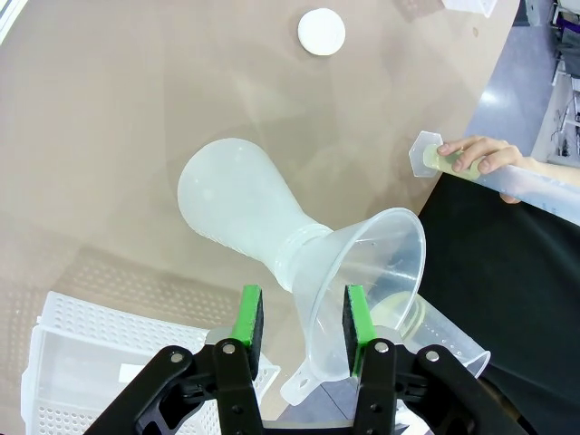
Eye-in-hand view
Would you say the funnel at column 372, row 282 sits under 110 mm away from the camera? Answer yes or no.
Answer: no
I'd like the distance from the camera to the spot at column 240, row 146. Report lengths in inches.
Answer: 12.3 in
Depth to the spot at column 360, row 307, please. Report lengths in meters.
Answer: 0.127 m
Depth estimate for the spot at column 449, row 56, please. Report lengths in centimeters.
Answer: 43.2 cm
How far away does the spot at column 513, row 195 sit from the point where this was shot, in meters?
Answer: 0.294 m
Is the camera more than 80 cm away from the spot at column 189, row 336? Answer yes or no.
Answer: no
